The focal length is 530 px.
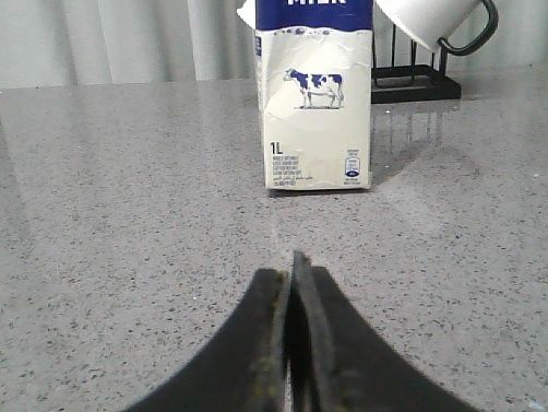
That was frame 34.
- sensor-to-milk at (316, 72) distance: 0.341 m
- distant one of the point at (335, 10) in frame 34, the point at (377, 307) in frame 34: the point at (335, 10) in frame 34
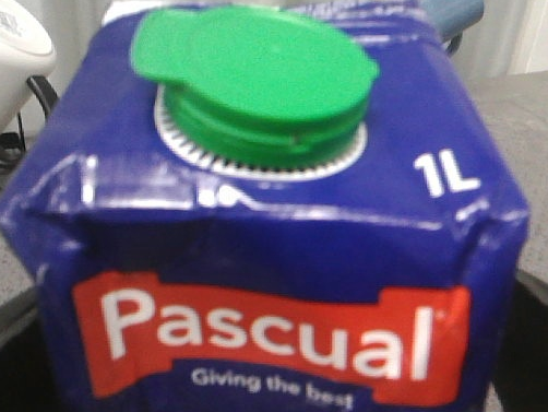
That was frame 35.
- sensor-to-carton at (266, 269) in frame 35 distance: 0.061 m
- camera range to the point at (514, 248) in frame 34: 0.299 m
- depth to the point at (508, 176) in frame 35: 0.063 m
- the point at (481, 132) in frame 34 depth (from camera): 0.486 m
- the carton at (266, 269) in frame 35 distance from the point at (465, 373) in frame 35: 0.030 m
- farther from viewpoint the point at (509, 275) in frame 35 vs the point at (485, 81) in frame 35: the point at (485, 81) in frame 35
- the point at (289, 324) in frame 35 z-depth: 0.065 m
